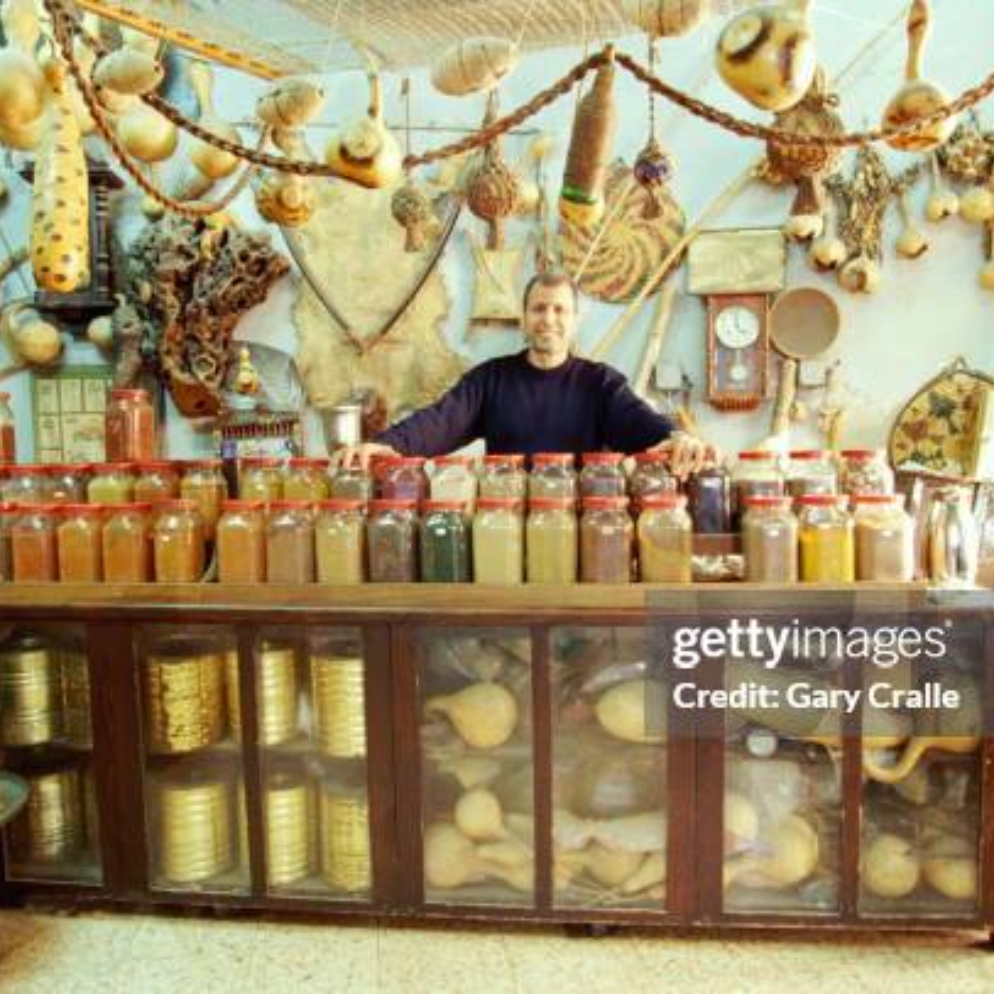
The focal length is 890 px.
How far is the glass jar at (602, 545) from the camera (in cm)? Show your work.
Endpoints: (605, 495), (605, 584)
Real span ≈ 20.5 cm
Span in the image = 584 − 495 = 89 px
Depth = focal length × real span ÷ span in the image = 890 × 20.5 ÷ 89 = 205.0 cm
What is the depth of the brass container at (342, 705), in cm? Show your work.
Endpoints: (336, 653), (338, 758)
Real span ≈ 25.4 cm
Span in the image = √((338 − 336)² + (758 − 653)²) = 105 px
Depth = focal length × real span ÷ span in the image = 890 × 25.4 ÷ 105 = 215.3 cm
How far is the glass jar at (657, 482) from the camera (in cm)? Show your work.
Endpoints: (630, 503), (679, 483)
Real span ≈ 12.9 cm
Span in the image = √((679 − 630)² + (503 − 483)²) = 53 px
Depth = focal length × real span ÷ span in the image = 890 × 12.9 ÷ 53 = 216.6 cm
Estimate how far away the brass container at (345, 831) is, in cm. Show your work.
Endpoints: (343, 783), (347, 893)
Real span ≈ 26.9 cm
Span in the image = √((347 − 343)² + (893 − 783)²) = 110 px
Depth = focal length × real span ÷ span in the image = 890 × 26.9 ÷ 110 = 217.6 cm
